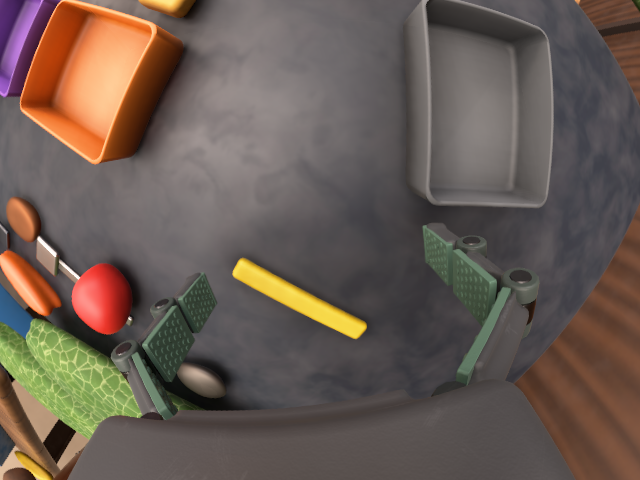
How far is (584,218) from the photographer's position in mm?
201

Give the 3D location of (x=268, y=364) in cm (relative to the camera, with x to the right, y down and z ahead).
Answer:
(-5.0, 12.1, 25.2)

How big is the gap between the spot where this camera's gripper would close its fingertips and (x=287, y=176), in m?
0.068

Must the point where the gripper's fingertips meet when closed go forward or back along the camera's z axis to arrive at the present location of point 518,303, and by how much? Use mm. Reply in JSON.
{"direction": "back", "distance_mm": 87}

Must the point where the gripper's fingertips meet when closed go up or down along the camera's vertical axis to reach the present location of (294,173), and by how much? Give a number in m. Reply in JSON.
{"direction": "up", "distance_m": 0.063}

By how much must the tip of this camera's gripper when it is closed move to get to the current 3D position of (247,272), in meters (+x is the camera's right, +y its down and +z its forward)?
(-0.051, 0.008, 0.038)

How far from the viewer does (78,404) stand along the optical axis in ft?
0.748

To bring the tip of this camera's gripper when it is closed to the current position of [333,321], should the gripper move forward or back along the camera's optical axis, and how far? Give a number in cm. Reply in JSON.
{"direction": "forward", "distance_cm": 5.4}

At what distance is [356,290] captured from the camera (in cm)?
22.3

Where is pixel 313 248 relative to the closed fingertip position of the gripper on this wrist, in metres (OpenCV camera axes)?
(-0.001, -0.011, 0.041)

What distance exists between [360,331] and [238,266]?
0.113 meters

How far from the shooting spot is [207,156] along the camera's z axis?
0.609 ft

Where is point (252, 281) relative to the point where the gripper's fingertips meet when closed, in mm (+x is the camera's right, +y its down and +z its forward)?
(-48, 15, 41)

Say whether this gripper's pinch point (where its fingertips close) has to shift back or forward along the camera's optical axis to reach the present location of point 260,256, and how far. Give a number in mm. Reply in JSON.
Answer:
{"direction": "forward", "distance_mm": 43}

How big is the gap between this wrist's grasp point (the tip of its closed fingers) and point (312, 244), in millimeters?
42

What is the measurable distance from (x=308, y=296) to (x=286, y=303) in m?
0.018

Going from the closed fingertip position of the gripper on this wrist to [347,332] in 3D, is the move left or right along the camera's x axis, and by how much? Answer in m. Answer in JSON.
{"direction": "right", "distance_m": 0.027}

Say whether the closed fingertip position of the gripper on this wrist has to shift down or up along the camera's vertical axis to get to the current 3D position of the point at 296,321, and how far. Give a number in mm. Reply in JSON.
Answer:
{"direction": "down", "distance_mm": 53}

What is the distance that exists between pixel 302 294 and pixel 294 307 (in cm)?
1.3

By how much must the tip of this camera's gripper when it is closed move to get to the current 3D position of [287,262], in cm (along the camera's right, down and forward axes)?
(-2.1, 0.0, 4.5)
